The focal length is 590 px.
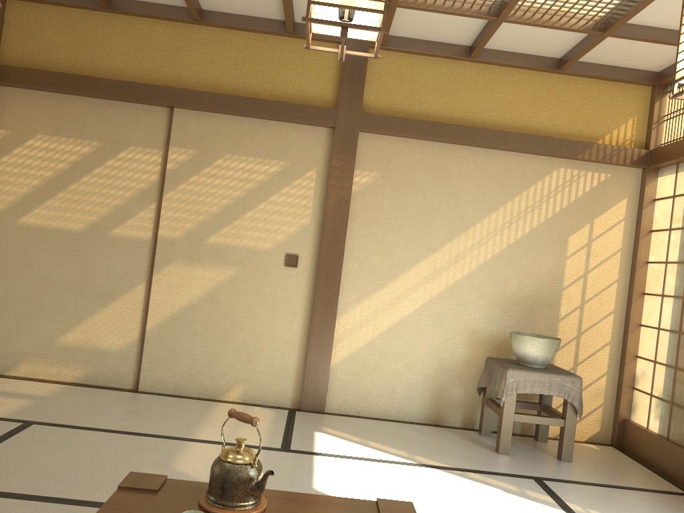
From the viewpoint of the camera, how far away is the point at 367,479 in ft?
10.7

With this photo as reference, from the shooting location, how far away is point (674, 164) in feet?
14.7

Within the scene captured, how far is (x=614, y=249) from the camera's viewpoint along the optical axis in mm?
4765

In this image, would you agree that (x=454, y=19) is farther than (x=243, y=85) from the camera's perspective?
No

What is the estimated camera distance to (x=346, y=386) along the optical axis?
4.67 m

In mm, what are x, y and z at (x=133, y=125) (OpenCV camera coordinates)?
(-1636, -1032, 4657)

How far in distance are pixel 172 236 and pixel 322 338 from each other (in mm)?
1425

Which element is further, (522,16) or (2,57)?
(2,57)

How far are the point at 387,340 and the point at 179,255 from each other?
1771 millimetres

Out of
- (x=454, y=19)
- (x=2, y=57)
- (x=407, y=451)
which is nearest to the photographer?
(x=407, y=451)

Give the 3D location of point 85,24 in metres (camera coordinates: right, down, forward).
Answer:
(-2.00, -1.81, 4.62)

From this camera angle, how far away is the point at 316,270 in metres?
4.68

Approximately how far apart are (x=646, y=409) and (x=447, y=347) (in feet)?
5.06

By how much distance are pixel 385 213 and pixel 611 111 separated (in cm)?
201

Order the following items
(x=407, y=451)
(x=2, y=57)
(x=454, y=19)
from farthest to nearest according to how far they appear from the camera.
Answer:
(x=2, y=57) → (x=454, y=19) → (x=407, y=451)

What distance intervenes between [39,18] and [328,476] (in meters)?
4.05

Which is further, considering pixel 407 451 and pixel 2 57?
pixel 2 57

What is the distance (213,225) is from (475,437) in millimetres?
2568

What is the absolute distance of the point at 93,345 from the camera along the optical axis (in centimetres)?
463

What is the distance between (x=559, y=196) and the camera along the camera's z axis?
4.75 metres

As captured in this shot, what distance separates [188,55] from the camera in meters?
4.65

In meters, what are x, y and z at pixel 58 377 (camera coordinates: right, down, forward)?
(-2.21, 0.94, 4.62)

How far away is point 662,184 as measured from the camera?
15.2 ft
